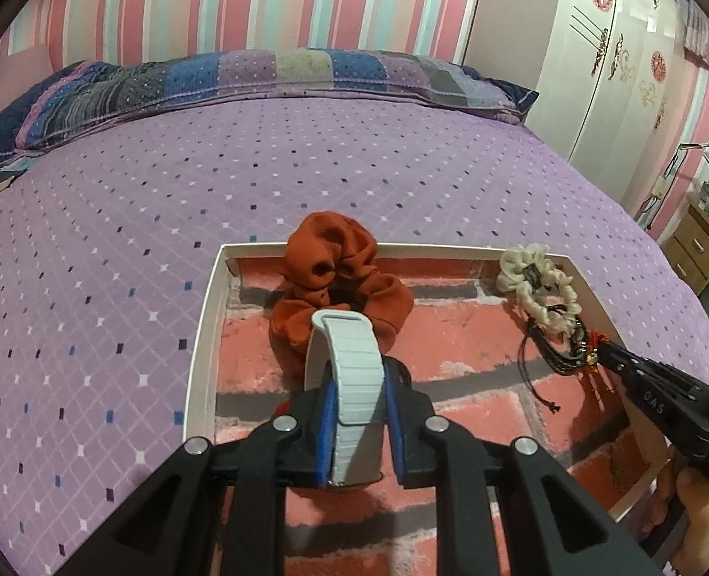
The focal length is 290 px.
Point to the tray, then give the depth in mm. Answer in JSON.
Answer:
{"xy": [201, 355], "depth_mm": 140}

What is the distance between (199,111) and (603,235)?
915 millimetres

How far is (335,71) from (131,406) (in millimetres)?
883

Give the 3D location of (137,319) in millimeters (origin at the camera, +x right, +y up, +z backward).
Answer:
(-160, -23, -173)

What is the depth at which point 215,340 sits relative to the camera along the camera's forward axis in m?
0.165

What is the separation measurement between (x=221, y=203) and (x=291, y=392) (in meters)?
0.215

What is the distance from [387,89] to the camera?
2.418ft

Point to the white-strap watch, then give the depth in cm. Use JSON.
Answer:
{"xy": [347, 359], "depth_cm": 10.6}

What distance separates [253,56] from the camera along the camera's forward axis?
61.3cm

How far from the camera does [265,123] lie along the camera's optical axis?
19.35 inches

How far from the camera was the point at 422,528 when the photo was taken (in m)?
0.113

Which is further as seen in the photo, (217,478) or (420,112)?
(420,112)

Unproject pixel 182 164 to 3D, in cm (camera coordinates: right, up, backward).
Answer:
(-24.4, 17.6, -34.0)

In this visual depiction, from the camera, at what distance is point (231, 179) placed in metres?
0.314

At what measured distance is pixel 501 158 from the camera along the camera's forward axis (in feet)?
1.721

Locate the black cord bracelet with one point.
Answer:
(550, 355)

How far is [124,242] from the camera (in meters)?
0.225

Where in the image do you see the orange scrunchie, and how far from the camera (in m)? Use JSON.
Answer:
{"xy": [339, 273], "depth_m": 0.184}

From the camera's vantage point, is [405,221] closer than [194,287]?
No

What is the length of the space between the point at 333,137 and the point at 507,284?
0.373 m

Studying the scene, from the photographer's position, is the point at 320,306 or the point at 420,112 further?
the point at 420,112
